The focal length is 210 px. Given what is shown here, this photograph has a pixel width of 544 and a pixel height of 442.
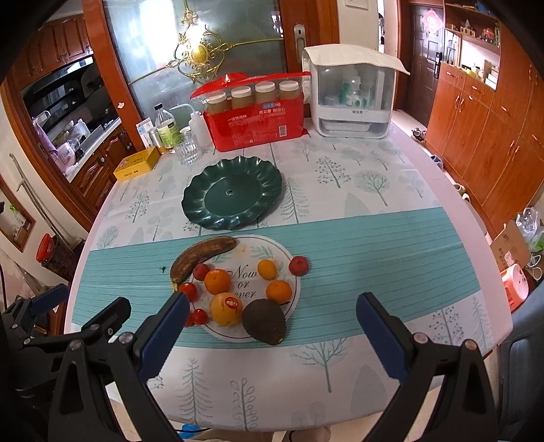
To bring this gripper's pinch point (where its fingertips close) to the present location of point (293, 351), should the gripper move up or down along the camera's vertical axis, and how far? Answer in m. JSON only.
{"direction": "down", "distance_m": 0.142}

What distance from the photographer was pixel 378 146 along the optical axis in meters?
0.55

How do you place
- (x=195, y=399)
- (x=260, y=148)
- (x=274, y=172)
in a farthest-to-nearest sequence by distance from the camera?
(x=260, y=148) → (x=274, y=172) → (x=195, y=399)

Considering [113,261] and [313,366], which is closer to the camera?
[313,366]

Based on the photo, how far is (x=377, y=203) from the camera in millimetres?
420

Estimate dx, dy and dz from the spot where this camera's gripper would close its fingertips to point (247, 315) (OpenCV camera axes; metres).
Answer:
(-0.036, 0.077, 0.145)

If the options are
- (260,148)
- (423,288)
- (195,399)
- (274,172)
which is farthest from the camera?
(260,148)

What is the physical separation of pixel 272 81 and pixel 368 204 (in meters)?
0.41

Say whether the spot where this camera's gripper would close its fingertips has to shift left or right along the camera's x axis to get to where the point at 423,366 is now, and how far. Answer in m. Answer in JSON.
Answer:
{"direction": "right", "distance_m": 0.054}

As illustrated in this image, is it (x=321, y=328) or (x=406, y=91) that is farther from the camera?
(x=406, y=91)

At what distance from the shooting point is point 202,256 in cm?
36.8

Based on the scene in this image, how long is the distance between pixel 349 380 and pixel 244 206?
15.42 inches

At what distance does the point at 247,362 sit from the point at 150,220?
416mm

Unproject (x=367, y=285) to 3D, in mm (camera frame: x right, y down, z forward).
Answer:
(161, 89, 322)

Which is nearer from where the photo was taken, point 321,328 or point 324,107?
point 321,328

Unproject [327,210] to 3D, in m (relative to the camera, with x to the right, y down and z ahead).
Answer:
(0.115, -0.049, 0.424)

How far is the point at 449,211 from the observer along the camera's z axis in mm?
381

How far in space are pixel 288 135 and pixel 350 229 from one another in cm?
37.4

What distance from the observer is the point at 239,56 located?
1.694 ft

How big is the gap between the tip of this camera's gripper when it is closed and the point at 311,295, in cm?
21.8

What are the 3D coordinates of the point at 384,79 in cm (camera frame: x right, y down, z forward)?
(32.0, -44.3, 40.6)

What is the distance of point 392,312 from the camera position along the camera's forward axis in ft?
0.94

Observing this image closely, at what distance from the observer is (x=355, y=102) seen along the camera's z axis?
48.2cm

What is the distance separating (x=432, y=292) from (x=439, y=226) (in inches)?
6.60

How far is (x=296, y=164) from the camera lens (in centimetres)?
52.6

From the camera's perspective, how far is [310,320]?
303 millimetres

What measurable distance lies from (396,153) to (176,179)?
676mm
